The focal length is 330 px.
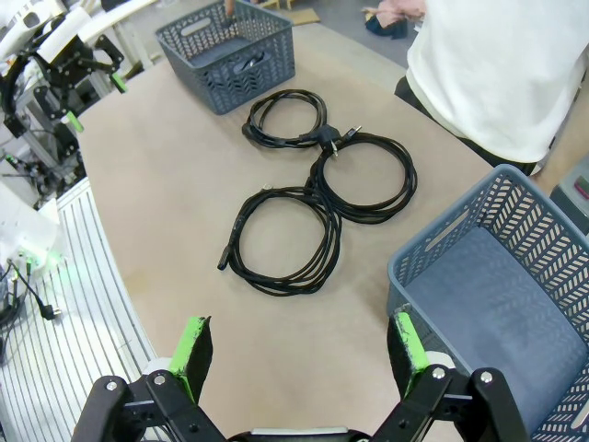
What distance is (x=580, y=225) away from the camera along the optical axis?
91.3 cm

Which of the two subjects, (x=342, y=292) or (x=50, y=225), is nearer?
(x=342, y=292)

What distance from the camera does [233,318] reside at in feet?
1.414

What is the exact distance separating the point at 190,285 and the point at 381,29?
2697 mm

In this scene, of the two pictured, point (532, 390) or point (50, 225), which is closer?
point (532, 390)

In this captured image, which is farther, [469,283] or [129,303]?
[129,303]

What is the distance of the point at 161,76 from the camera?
768 mm

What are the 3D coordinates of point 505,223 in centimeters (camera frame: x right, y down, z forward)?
(29.0, -0.7, 39.5)

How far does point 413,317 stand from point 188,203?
39.8 cm

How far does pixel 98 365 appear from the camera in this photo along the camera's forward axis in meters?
0.554

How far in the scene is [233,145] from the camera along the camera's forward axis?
592 mm

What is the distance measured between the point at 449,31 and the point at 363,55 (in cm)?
203.2

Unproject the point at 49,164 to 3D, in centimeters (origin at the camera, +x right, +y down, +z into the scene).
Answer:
(-148.7, -38.6, 160.8)

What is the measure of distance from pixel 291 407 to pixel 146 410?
1.059ft

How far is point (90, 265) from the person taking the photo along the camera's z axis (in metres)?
0.674

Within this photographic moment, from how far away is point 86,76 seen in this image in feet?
1.287

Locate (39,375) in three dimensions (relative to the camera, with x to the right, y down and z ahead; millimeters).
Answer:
(-588, 339, 549)

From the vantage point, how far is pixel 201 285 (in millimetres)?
461

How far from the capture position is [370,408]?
34.9cm

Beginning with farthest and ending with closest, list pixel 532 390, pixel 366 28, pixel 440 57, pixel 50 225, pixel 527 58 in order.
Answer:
pixel 366 28, pixel 50 225, pixel 440 57, pixel 527 58, pixel 532 390

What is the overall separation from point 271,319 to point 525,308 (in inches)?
13.78

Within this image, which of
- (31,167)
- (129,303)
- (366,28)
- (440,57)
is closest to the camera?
(440,57)

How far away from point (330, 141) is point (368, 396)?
372 millimetres
